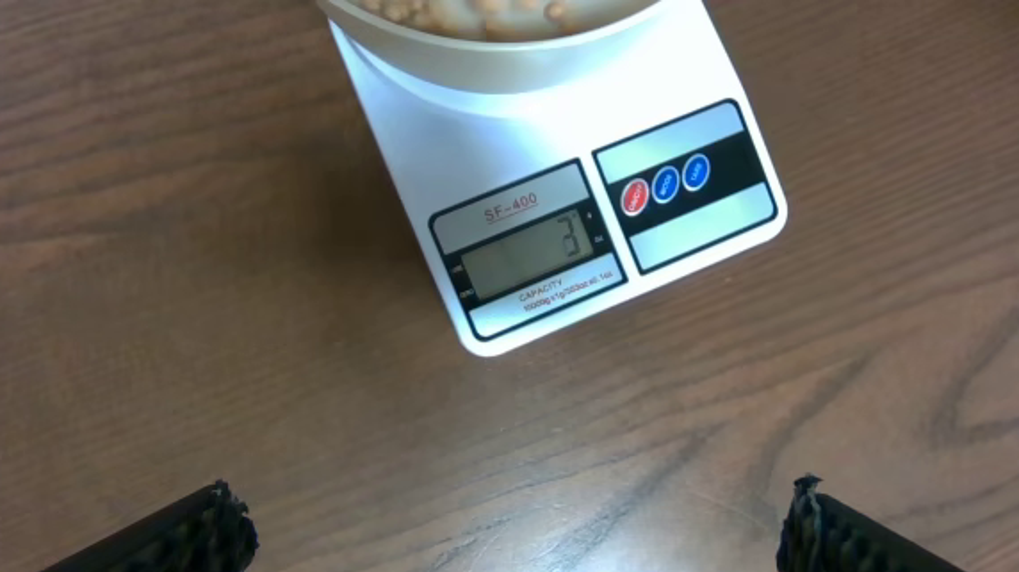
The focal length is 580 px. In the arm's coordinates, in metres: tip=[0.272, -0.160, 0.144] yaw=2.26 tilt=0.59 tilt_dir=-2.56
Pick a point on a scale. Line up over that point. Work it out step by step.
Scale: pixel (588, 186)
Where the gripper would land: (490, 448)
Gap right in the picture ~ 0.037 m
Gap up in the picture ~ 0.107 m
Picture right, in the arm's axes = (cos(yaw), sin(yaw)) = (cos(2.26), sin(2.26)) = (-0.636, 0.772)
Picture up, in the arm's axes = (-sin(yaw), cos(yaw)) = (-0.772, -0.636)
Move = gap right * picture right + gap up * picture up = 0.037 * (-0.636, 0.772) + 0.107 * (-0.772, -0.636) = (-0.106, -0.039) m
New position = tip + move = (0.272, -0.160) + (-0.106, -0.039) = (0.166, -0.199) m
Distance to move = sqrt((-0.106)**2 + (-0.039)**2) = 0.113 m
Lined up already (within 0.02 m)? 0.113 >= 0.02, so no
